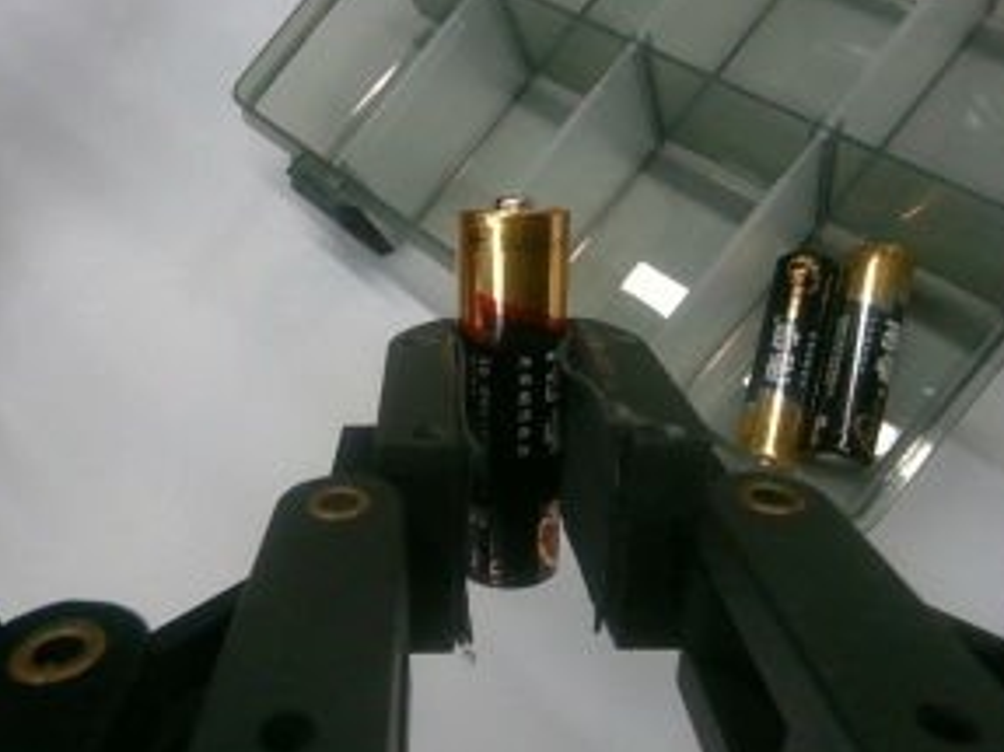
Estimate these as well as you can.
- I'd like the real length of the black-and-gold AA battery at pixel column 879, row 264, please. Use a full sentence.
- Lengthwise, the black-and-gold AA battery at pixel column 879, row 264 comes in at around 4.8cm.
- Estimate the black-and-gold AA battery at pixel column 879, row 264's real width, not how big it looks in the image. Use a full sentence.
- Side to side, the width of the black-and-gold AA battery at pixel column 879, row 264 is about 1.3cm.
